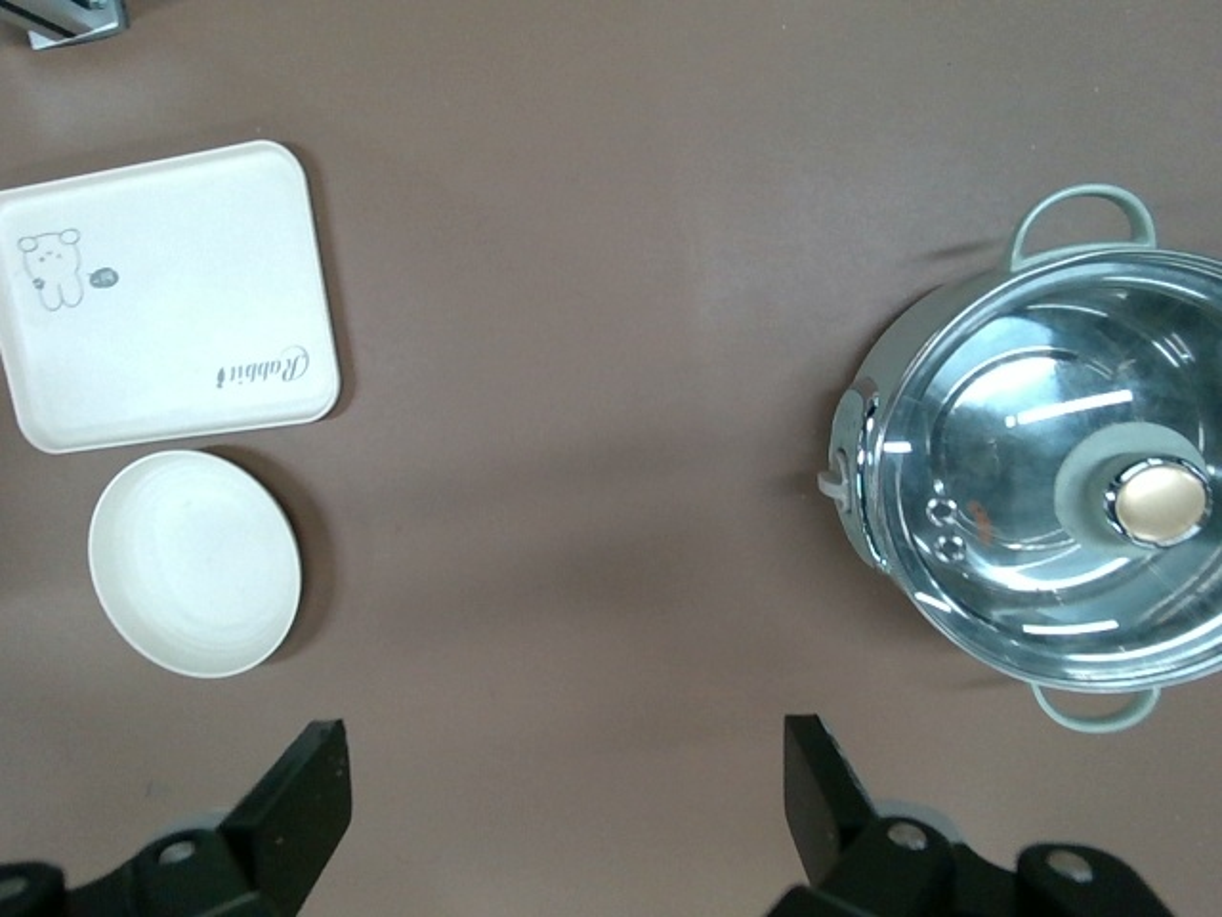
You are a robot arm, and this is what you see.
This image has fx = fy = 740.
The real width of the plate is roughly 7.9 inches.
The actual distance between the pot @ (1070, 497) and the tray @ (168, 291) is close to 26.0 inches.
